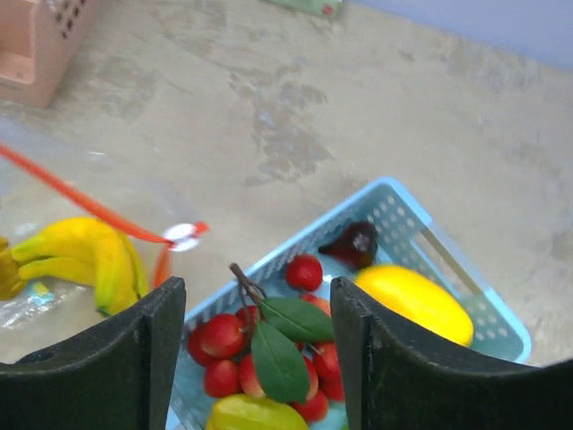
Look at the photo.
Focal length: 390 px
Q1. What is the projected distance from the fingertips to the basket at (x=412, y=243) along the approach direction? Tell me briefly.
A1. The basket at (x=412, y=243): 16.8 centimetres.

Q2. Before grasping the food at (x=395, y=286), should you move the gripper right?
A2. Yep

Q3. How far to the left or right of where the gripper is pointing is the basket at (x=412, y=243)? Tell me briefly.
A3. 15.5 centimetres to the right or so.

Q4. Depth estimate for the food at (x=395, y=286), please. Tell me briefly.
A4. Approximately 38.0 centimetres.

